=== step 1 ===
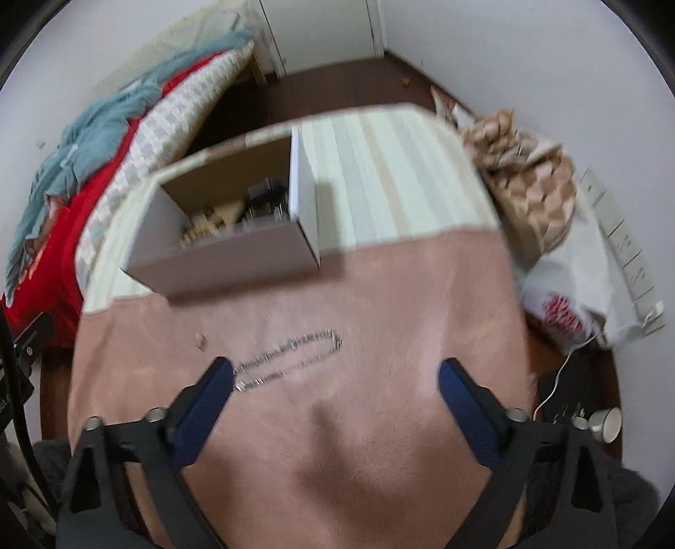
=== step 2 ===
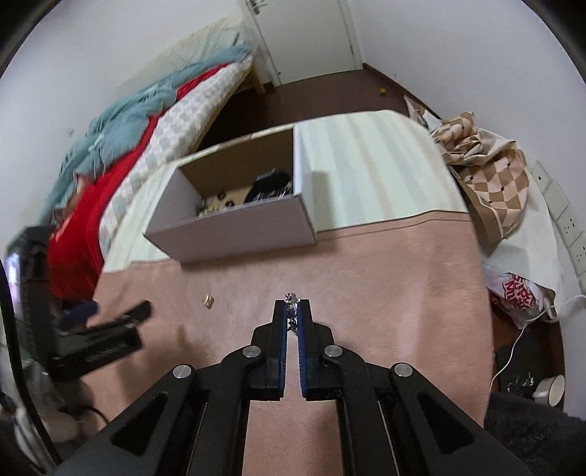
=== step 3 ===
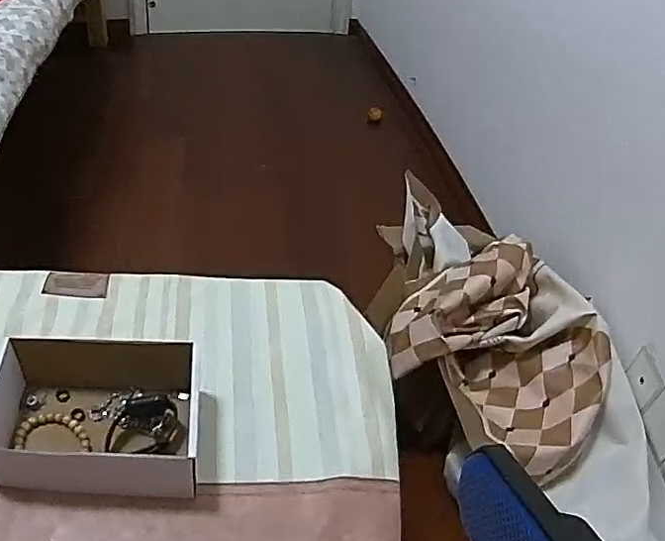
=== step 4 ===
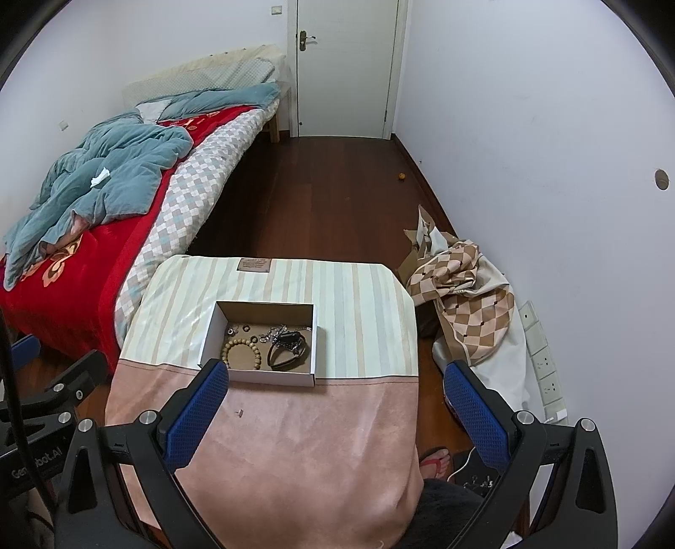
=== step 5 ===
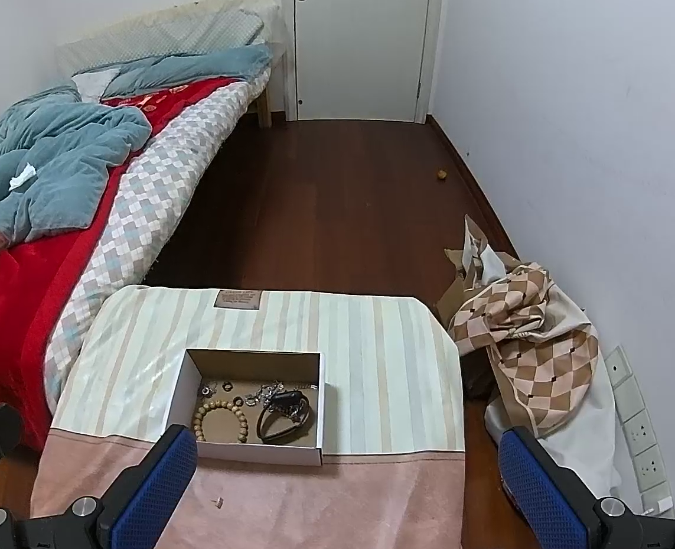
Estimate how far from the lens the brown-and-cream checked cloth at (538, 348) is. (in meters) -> 0.774 meters
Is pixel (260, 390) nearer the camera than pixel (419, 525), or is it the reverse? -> pixel (419, 525)
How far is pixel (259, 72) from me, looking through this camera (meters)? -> 1.634 meters
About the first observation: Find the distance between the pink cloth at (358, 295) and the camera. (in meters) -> 0.209 meters
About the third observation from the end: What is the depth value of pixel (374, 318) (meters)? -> 1.163 meters
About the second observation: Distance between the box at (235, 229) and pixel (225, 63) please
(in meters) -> 1.694 meters
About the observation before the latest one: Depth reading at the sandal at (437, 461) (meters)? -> 0.621 meters
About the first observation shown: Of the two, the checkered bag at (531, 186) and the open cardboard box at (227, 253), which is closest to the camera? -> the open cardboard box
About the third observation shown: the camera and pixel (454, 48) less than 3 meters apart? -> yes
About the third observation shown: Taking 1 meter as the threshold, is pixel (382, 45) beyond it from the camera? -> yes
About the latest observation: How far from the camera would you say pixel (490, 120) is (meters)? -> 1.406 meters
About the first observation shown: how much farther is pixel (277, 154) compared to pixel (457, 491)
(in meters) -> 0.108 meters
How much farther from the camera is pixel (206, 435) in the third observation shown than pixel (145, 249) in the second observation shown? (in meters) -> 0.225 meters
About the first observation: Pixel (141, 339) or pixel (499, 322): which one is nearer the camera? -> pixel (499, 322)
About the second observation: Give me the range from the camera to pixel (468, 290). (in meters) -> 0.154 meters
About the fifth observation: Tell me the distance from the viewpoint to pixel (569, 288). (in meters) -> 0.911 meters
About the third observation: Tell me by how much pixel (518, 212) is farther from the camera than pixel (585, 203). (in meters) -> 0.267 meters
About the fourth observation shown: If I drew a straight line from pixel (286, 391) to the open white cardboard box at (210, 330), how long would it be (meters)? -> 0.161 meters
